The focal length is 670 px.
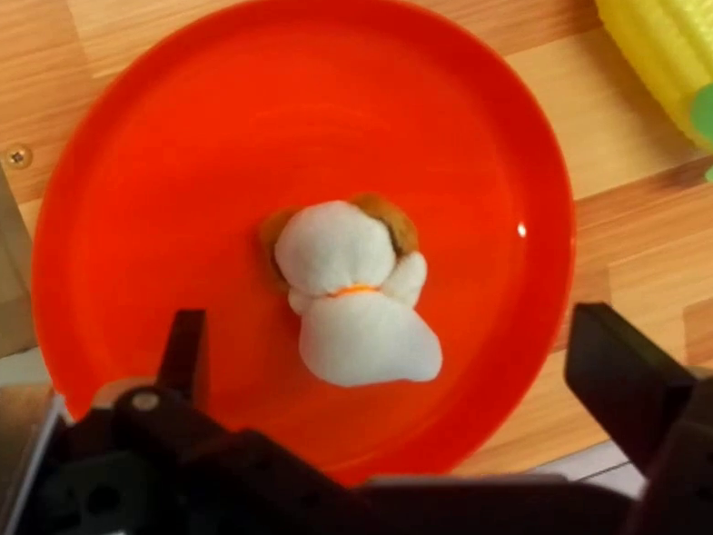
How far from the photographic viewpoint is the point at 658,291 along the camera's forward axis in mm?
286

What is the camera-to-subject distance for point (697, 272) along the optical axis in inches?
11.38

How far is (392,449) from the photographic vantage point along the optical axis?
266 millimetres

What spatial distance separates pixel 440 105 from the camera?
0.232m

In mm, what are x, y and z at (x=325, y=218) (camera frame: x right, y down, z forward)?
(-10, -16, 213)

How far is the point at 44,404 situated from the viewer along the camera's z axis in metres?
0.101

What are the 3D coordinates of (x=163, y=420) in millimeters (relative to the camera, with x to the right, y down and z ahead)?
(-31, 24, 103)

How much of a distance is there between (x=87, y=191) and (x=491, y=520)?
0.173 metres

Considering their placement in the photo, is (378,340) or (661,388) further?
(378,340)

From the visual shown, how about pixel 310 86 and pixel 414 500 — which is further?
pixel 310 86

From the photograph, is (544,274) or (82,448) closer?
(82,448)

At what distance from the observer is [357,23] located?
8.38 inches

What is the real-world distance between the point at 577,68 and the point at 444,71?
0.057 meters

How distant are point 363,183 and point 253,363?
77mm

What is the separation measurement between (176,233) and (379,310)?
76 mm

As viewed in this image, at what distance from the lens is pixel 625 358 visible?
0.451ft

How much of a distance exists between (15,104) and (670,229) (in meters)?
0.248

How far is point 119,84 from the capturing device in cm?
19.4

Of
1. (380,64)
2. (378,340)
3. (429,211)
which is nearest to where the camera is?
(378,340)

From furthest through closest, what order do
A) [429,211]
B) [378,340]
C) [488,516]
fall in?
[429,211] → [378,340] → [488,516]

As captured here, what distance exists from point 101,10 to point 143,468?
0.158 meters

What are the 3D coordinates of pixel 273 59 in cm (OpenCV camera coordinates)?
(-2.7, -6.8, 21.5)

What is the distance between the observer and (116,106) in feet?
0.663
